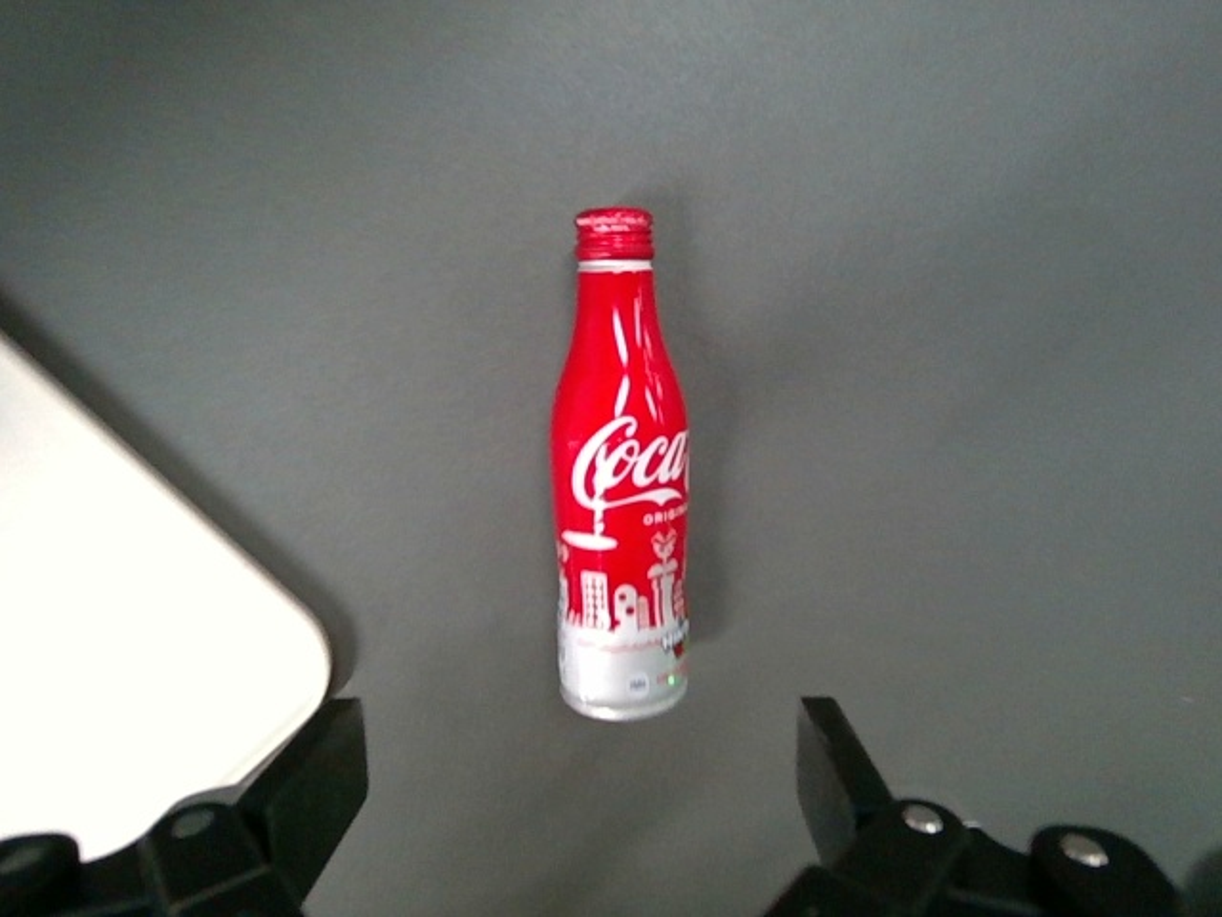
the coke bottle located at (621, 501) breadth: 5 cm
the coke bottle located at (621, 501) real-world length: 19 cm
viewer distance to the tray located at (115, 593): 30 cm
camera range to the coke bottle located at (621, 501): 25 cm
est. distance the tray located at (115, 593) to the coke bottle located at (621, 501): 22 cm
